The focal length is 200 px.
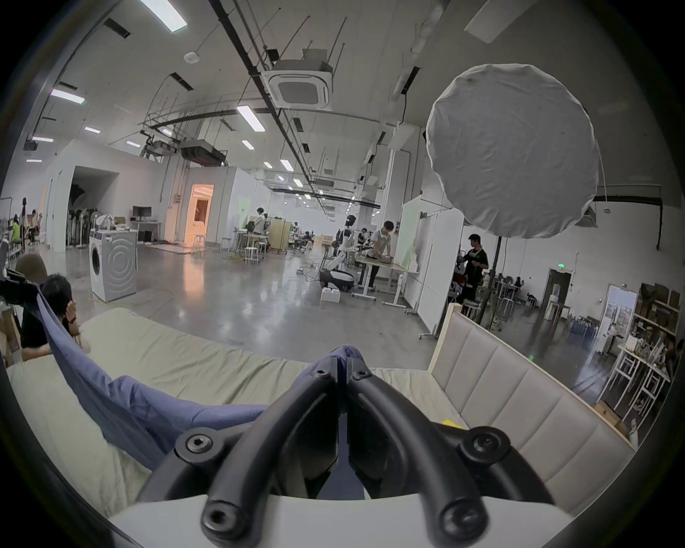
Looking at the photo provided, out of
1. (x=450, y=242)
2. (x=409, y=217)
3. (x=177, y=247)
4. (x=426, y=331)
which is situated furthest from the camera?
(x=177, y=247)

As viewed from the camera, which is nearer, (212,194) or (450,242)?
(450,242)

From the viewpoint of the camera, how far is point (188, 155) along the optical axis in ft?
14.685

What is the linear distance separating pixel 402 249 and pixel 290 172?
533.2 centimetres

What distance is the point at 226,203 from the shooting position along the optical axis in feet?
19.062

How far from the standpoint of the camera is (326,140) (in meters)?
6.073

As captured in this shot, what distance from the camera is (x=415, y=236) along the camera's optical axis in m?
3.509

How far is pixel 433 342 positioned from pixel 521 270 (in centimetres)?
673.1

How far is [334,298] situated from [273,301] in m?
1.005

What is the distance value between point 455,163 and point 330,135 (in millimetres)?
6751

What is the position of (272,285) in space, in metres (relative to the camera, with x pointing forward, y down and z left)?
(3.698, 0.212, 1.328)

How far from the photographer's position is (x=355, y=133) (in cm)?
554.9

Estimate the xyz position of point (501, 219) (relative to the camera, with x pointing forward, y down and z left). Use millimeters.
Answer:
(748, -260, -751)

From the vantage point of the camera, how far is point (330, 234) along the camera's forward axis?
22.511ft

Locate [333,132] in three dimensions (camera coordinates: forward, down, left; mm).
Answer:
(5699, -4732, 300)

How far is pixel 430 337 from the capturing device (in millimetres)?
2523

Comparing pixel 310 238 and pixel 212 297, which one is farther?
pixel 310 238

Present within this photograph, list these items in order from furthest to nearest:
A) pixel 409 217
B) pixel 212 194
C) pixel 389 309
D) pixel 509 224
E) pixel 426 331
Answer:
pixel 212 194
pixel 409 217
pixel 389 309
pixel 426 331
pixel 509 224

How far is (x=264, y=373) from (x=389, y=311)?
2867 millimetres

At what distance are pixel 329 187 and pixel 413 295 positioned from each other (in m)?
5.124

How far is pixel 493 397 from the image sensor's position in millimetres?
478

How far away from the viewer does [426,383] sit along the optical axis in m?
0.833

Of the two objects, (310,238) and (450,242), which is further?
(310,238)
